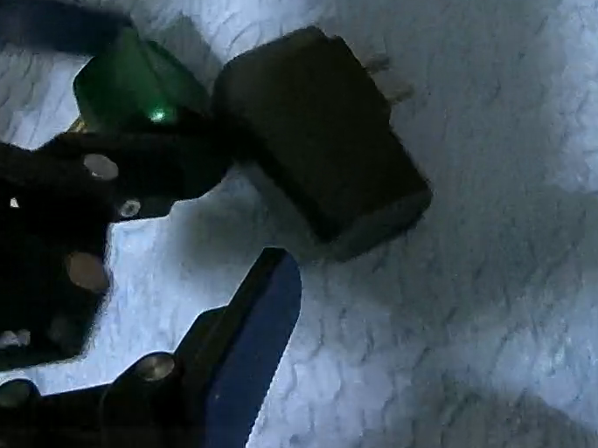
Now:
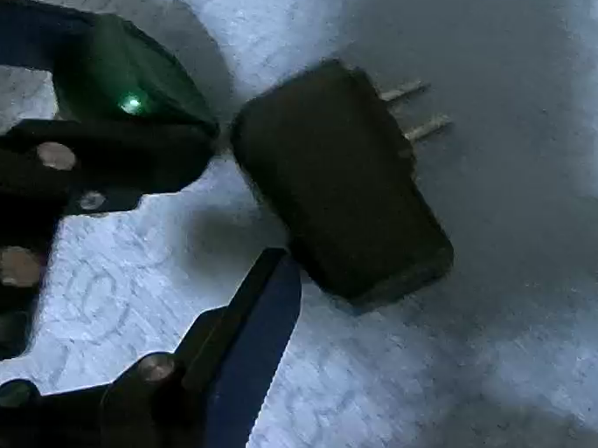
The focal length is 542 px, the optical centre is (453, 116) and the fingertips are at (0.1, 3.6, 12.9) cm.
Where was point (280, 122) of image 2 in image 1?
[252, 81]
